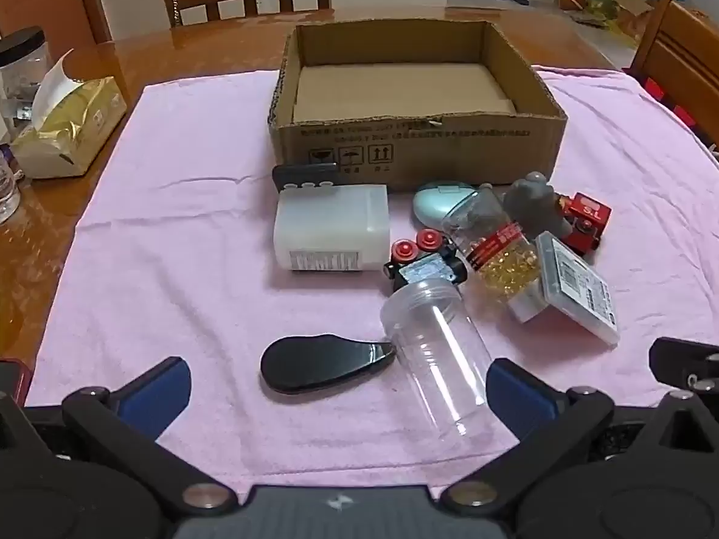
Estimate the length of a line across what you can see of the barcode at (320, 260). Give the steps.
Real span ~ 4.9 cm
Edge pixels: (290, 260), (359, 261)
Span in the image = sqrt((359 - 290)**2 + (261 - 260)**2) = 69 px
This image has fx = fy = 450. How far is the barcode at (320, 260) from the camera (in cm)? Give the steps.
Depth = focal length * real span / span in the image = 450 * 4.9 / 69 = 32.0 cm
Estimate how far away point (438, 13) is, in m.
0.703
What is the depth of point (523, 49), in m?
0.605
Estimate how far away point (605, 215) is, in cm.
33.3
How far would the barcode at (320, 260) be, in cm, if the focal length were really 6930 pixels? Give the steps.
Depth = focal length * real span / span in the image = 6930 * 4.9 / 69 = 492.1 cm
